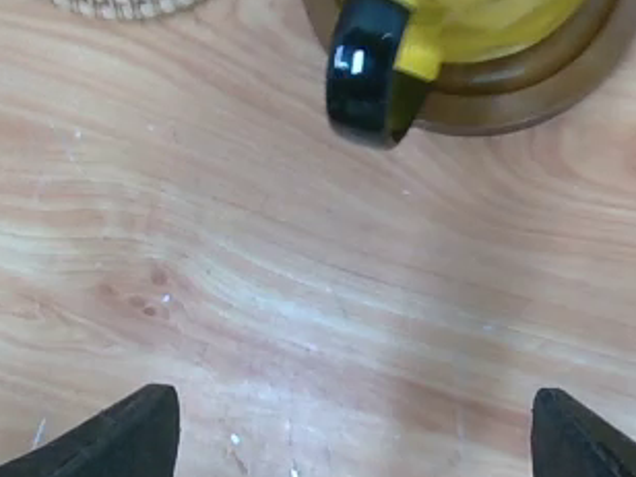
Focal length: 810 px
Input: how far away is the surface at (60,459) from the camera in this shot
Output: 107 mm.
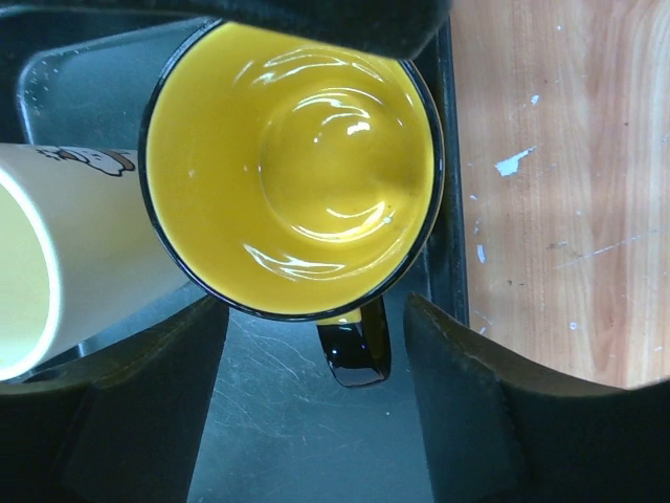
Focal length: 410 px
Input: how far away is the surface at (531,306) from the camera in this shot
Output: 190 mm.
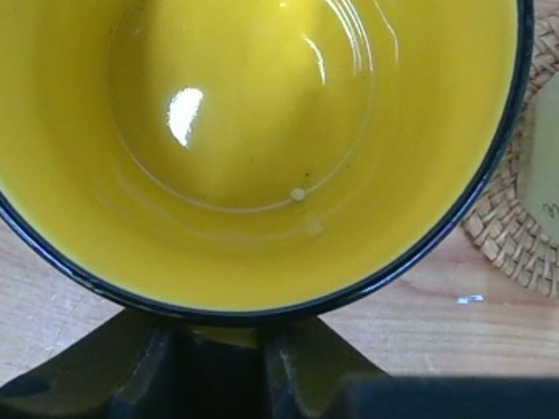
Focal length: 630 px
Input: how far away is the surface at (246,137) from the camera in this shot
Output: 140 mm.
